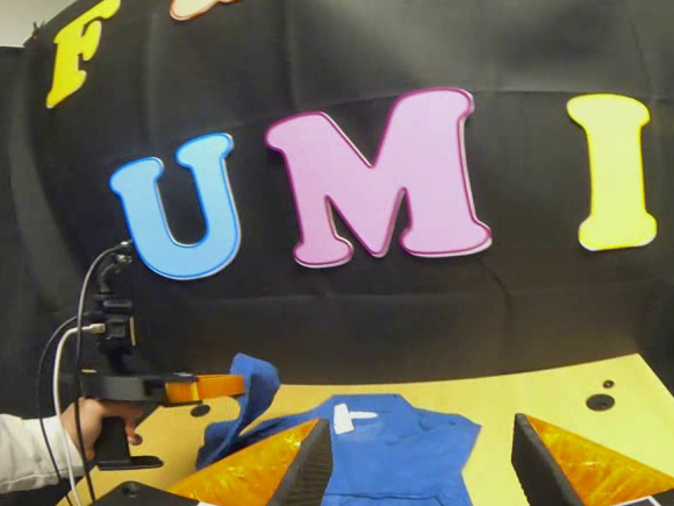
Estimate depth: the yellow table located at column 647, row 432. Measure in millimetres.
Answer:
382
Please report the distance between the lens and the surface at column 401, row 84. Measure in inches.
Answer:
22.2
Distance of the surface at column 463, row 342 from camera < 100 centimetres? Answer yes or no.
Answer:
yes
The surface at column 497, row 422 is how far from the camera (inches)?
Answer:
21.8
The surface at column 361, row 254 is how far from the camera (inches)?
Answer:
26.5
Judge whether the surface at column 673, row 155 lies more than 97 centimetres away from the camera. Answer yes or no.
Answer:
no
